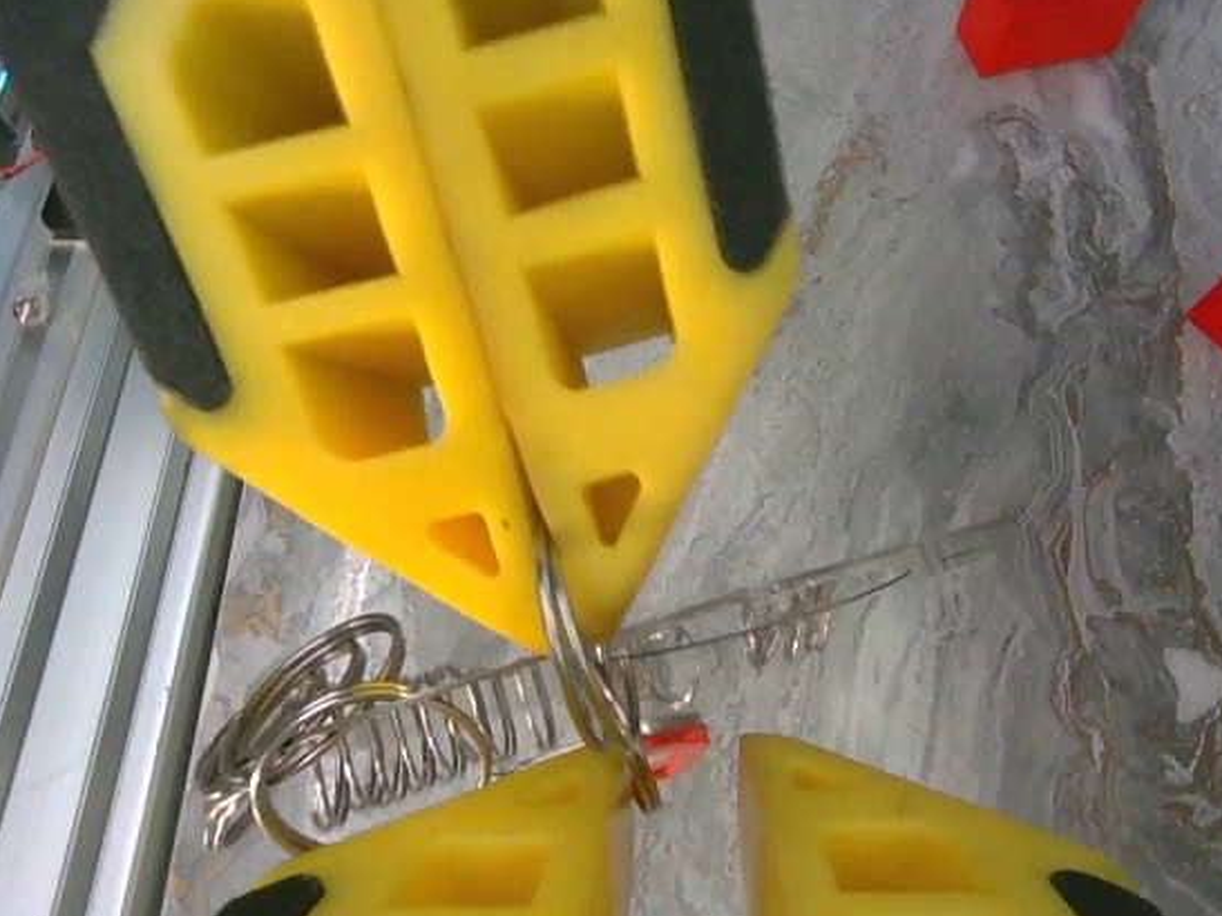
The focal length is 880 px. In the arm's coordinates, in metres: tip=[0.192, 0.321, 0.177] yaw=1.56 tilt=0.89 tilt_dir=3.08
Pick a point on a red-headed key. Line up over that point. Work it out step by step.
Red-headed key: pixel (678, 751)
Spot straight below the gripper: (657, 835)
Error right in the image: about 0.006 m
Error up in the image: about 0.021 m
Image right, in the arm's axes = (cos(yaw), sin(yaw)) = (cos(1.56), sin(1.56)) = (0.011, 1.000)
Image up, in the arm's axes = (-sin(yaw), cos(yaw)) = (-1.000, 0.011)
Move = error right * image right + error up * image up = 0.006 * (0.011, 1.000) + 0.021 * (-1.000, 0.011) = (-0.021, 0.006) m
Target = tip + move = (0.192, 0.321) + (-0.021, 0.006) = (0.171, 0.327) m
Length of the move = sqrt((-0.021)^2 + 0.006^2) = 0.022 m
Lined up to begin with (within 0.02 m)? 0.022 >= 0.02, so no
